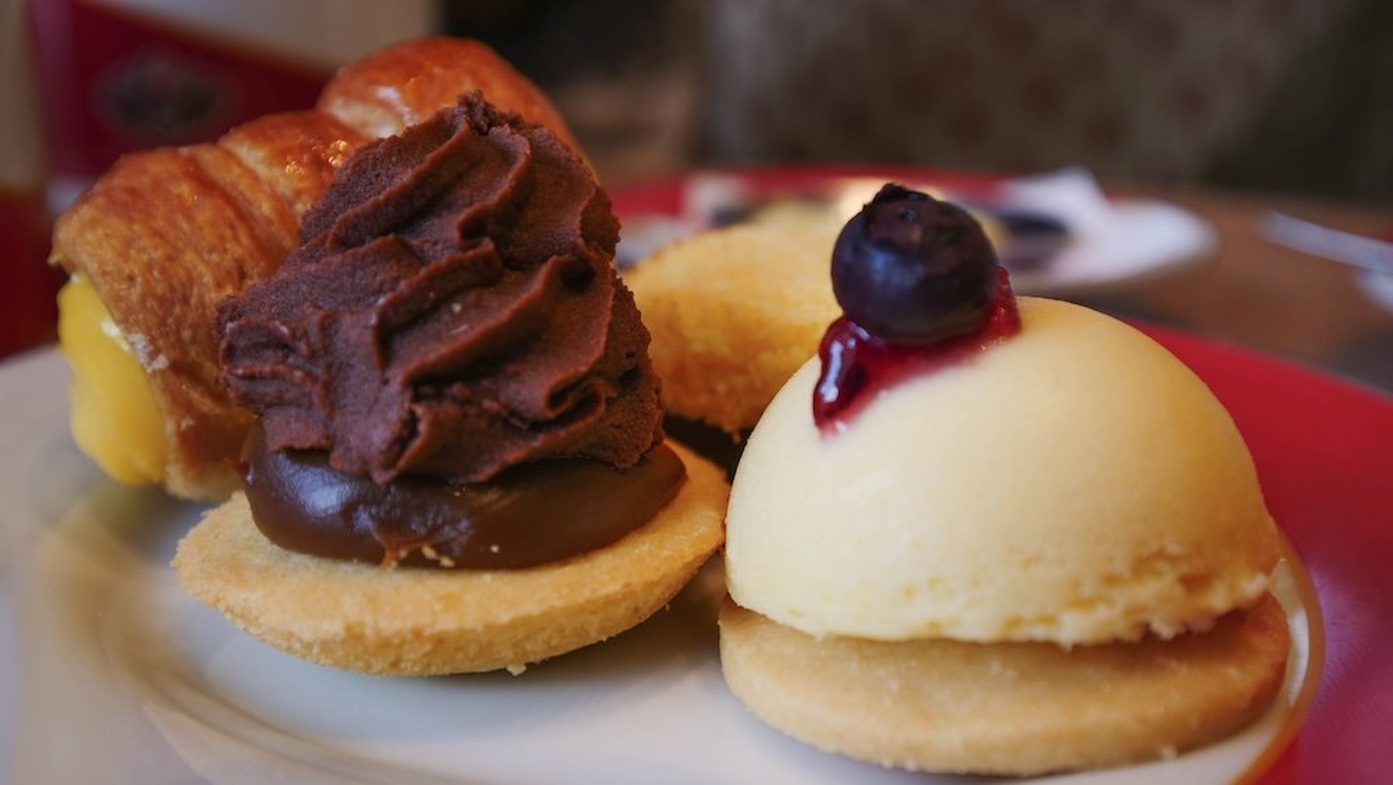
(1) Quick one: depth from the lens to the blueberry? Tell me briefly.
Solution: Its depth is about 5.6 inches.
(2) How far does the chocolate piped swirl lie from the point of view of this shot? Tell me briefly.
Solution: Its depth is about 6.0 inches.
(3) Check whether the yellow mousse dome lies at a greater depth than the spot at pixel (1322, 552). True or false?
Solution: false
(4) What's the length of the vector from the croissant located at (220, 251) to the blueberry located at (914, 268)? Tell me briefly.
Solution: About 2.8 inches.
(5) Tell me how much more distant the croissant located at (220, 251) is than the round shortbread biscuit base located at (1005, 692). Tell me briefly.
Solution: Close to 1.5 inches.
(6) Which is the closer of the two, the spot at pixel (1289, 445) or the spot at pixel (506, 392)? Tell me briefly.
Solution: The spot at pixel (506, 392) is nearer.
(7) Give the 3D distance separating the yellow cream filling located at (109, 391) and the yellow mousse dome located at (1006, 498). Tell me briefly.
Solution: About 3.7 inches.
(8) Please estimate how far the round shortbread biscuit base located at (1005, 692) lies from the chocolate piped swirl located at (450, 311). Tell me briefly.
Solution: roughly 2.1 inches
